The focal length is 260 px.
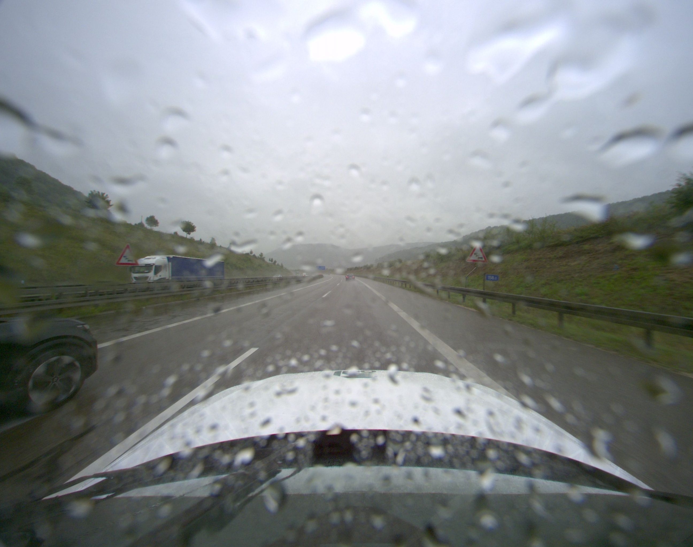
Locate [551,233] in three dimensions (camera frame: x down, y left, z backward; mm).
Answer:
(-2601, -13659, -17650)

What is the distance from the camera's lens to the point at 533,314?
1036 centimetres

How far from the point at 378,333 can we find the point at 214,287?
665 inches

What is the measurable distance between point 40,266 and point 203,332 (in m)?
39.2

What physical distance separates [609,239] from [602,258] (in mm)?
2323

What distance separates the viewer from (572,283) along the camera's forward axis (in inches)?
454

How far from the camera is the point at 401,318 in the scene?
8.66 m

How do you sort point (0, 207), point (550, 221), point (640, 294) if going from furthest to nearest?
point (0, 207)
point (550, 221)
point (640, 294)

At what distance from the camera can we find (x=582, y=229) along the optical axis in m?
15.7

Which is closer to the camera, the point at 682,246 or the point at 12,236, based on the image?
the point at 682,246

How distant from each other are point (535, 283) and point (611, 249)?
3.29 m

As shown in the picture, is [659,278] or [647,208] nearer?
[659,278]

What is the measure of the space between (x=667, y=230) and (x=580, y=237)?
4630 mm

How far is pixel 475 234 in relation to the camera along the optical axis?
11465 mm

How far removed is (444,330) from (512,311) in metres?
5.29

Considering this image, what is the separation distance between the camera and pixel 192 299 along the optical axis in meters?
16.8

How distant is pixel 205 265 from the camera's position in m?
39.2

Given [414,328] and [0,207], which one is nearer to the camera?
[414,328]

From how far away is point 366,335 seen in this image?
6.31 metres

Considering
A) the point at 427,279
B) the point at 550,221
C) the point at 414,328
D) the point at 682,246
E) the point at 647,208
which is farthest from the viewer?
the point at 427,279

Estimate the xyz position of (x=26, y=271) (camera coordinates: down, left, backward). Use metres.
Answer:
(-0.07, 34.93, -27.87)

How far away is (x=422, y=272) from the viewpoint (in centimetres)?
4022

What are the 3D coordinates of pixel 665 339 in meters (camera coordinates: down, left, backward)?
(1.57, -7.46, -6.16)
